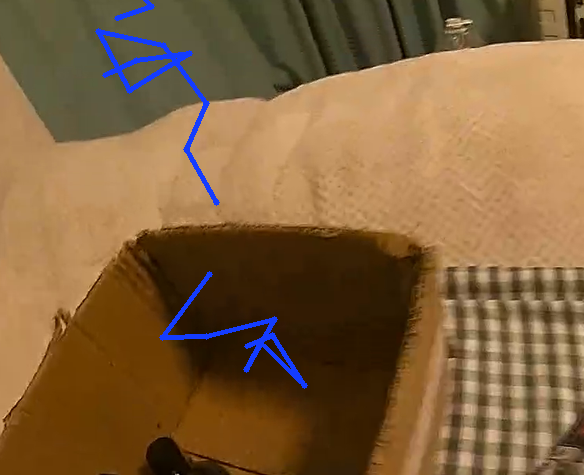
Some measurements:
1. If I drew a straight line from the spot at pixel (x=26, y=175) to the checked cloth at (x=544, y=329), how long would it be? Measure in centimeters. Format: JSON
{"answer_cm": 91.4}
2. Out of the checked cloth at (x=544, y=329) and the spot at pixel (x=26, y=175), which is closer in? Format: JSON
{"answer": "checked cloth at (x=544, y=329)"}
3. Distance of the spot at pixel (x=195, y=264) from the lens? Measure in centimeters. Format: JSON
{"answer_cm": 33.6}
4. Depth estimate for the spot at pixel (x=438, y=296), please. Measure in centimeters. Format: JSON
{"answer_cm": 24.0}
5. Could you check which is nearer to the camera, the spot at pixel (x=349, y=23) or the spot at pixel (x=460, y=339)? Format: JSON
{"answer": "spot at pixel (x=460, y=339)"}
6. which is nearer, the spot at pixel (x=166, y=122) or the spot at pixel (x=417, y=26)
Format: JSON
{"answer": "spot at pixel (x=166, y=122)"}
